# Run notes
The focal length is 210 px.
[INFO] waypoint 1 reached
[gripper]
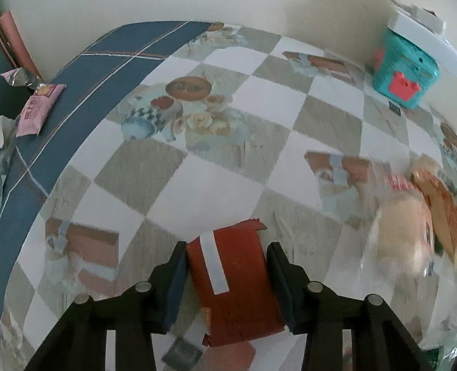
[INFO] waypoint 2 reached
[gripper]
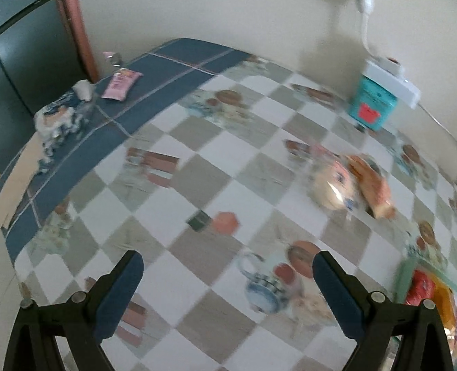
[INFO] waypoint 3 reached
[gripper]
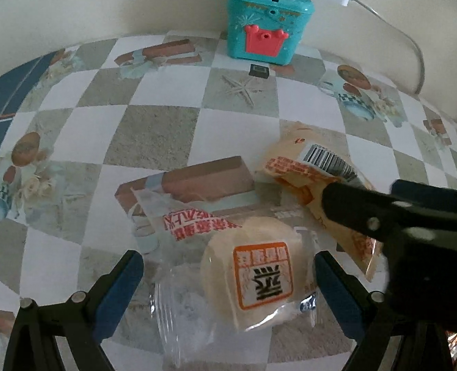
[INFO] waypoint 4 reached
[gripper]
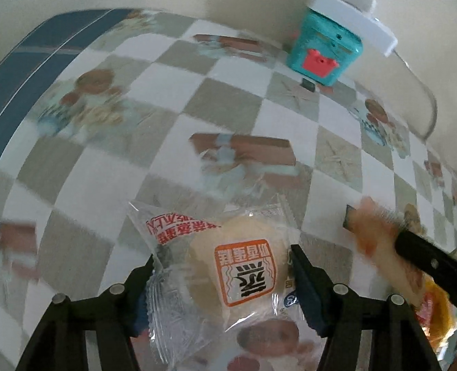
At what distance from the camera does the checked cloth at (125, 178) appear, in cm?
15.1
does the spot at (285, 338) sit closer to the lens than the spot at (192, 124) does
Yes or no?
yes
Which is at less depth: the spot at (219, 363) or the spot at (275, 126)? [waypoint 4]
spot at (219, 363)
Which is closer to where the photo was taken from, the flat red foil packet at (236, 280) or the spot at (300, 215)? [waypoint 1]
flat red foil packet at (236, 280)
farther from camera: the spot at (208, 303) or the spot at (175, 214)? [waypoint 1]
spot at (175, 214)
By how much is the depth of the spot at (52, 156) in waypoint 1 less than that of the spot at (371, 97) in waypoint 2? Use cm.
11.1
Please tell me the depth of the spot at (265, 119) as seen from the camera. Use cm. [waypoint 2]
33.4
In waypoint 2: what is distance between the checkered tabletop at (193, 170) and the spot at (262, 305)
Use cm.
18.9
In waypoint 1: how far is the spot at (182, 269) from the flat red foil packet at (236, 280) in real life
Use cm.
2.8
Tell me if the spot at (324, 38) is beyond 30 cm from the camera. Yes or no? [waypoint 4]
no
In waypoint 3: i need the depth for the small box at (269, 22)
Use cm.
14.9
